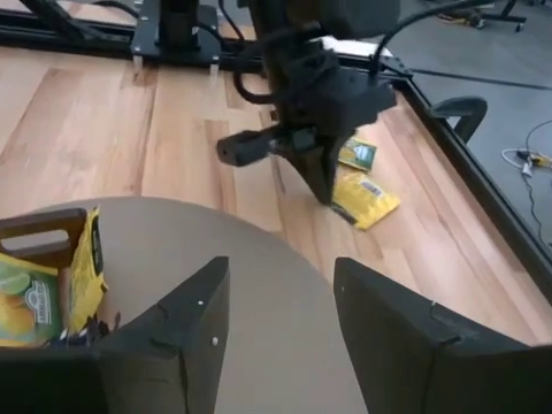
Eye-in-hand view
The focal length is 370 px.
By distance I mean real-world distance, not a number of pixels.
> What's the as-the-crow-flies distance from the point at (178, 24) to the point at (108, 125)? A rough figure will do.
Roughly 188 millimetres.
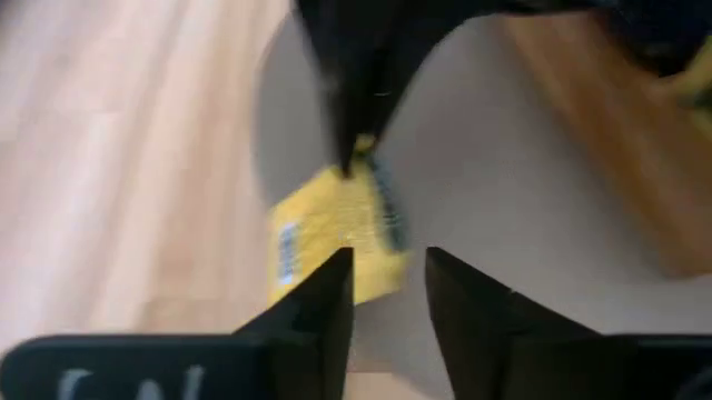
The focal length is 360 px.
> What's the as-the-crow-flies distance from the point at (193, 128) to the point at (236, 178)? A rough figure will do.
Roughly 44 millimetres.
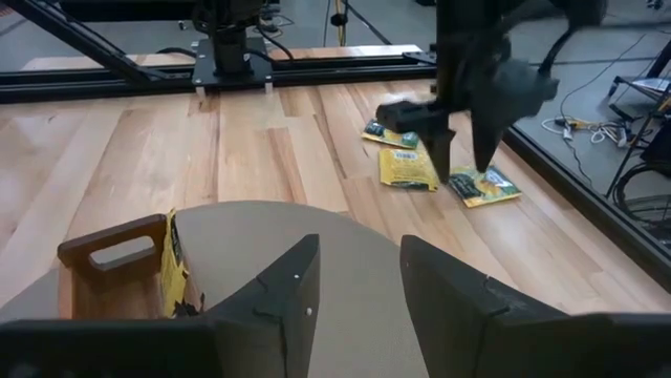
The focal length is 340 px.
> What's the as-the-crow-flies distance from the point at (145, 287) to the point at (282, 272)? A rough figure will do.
Roughly 244 millimetres.
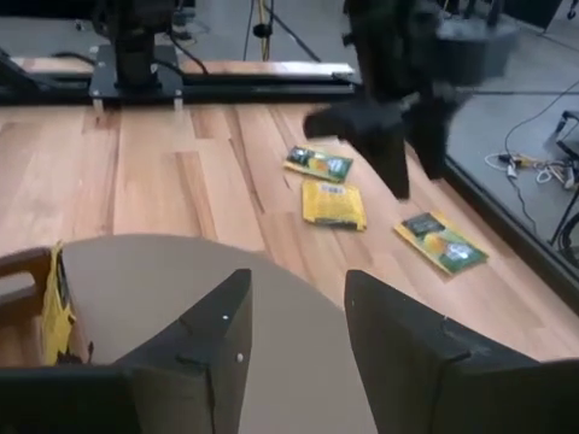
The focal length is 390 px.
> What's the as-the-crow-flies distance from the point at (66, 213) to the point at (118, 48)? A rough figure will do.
Roughly 258 millimetres.
